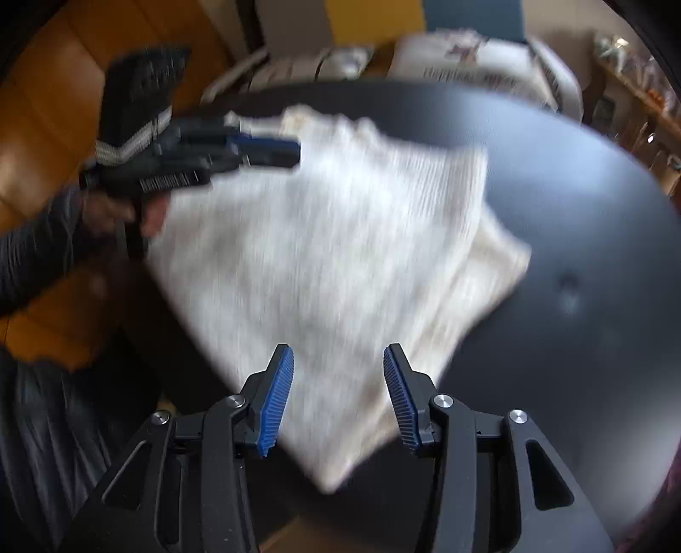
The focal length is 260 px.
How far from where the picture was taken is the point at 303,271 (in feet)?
0.565

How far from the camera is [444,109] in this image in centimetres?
21.4

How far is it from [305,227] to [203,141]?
10.5 centimetres

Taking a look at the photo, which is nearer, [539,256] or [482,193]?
[539,256]

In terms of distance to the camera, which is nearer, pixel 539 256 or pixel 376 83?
pixel 539 256

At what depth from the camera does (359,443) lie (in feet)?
0.391

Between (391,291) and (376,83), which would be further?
(376,83)

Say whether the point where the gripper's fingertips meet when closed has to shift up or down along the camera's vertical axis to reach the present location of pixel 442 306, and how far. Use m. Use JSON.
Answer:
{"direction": "up", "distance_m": 0.024}

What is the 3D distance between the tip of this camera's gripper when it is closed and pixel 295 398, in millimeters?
40

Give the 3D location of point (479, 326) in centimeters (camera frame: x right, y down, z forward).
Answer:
(7.8, 2.3, 12.7)

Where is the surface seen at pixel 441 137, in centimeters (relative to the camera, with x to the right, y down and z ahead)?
(9.6, -13.4, 19.8)

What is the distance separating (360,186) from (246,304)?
4.87 inches

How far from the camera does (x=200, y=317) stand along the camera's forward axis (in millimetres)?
188

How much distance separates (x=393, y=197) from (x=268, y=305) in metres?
0.119

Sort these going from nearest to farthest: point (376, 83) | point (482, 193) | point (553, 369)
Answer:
point (553, 369)
point (482, 193)
point (376, 83)

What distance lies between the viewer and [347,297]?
157 millimetres

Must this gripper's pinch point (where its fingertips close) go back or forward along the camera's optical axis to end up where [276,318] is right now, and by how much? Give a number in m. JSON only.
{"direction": "forward", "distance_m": 0.037}

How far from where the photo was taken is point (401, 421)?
81mm

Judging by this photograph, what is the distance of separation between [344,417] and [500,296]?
0.365ft

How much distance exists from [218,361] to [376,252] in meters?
0.134

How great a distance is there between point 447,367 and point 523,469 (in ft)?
0.270

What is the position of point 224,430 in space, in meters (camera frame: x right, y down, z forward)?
(-0.032, 0.043, 0.063)

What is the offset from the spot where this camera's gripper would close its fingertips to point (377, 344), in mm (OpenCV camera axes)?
(22, -3, 12)

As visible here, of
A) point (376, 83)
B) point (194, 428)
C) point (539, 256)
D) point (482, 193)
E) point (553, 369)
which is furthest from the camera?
point (376, 83)

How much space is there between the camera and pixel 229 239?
203 mm

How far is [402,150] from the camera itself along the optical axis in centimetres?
20.5

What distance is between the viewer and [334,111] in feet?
0.872
